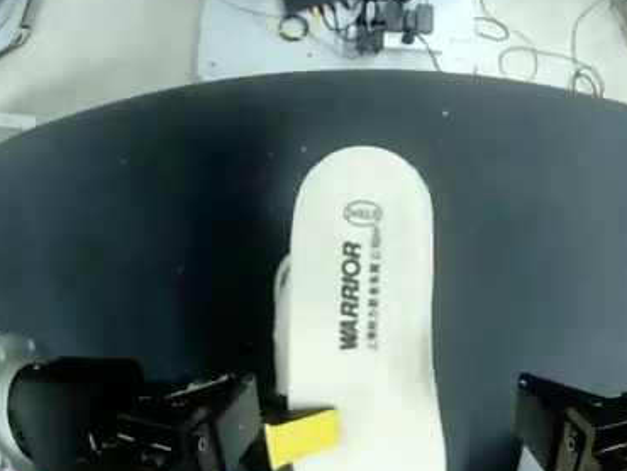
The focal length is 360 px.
pixel (x=200, y=72) distance from lens - 91 centimeters
pixel (x=561, y=165) depth beyond the insole located at (x=392, y=458) - 12 centimeters
viewer distance to pixel (x=234, y=60) - 90 centimeters
distance camera to pixel (x=463, y=5) - 85 centimeters
pixel (x=365, y=249) camera distance - 16 centimeters
